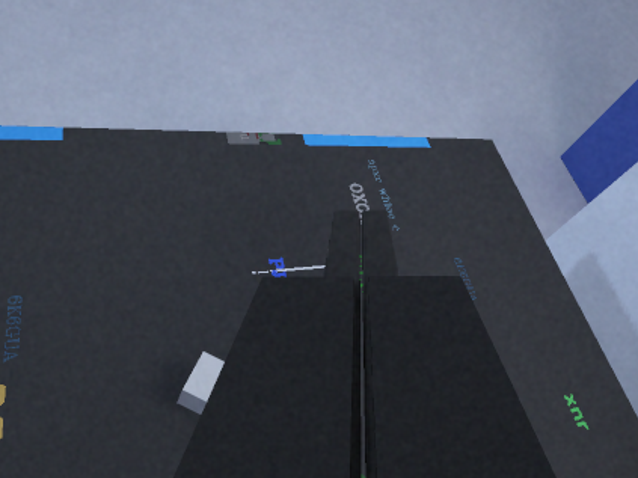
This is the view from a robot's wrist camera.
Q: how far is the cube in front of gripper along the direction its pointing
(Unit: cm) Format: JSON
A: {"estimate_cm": 7.7}
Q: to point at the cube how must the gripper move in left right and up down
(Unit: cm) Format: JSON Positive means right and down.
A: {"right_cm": -7.3, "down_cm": 9.3}
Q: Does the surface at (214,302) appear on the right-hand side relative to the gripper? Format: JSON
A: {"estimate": false}
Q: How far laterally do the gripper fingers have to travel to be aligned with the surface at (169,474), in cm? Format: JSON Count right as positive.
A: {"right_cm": -8.4}
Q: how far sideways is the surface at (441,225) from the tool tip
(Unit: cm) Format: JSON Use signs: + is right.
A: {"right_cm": 5.9}
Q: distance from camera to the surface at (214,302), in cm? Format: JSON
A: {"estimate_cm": 30.5}
